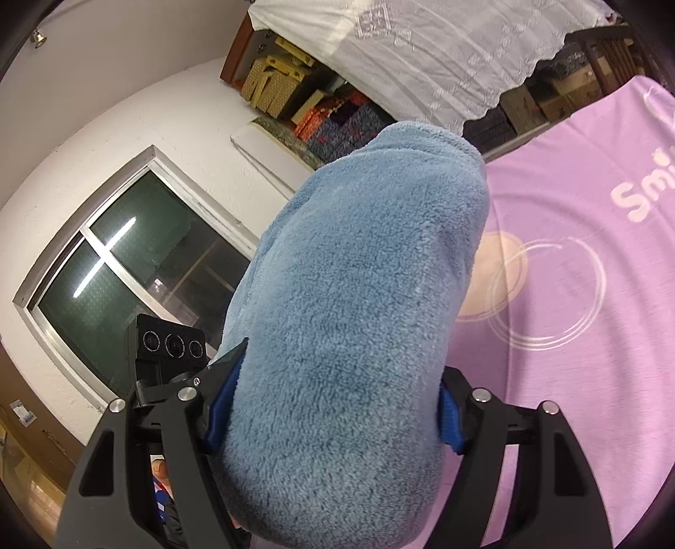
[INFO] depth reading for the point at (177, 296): 1.10 metres
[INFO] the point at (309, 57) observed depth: 0.98 metres
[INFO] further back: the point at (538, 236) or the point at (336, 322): the point at (538, 236)
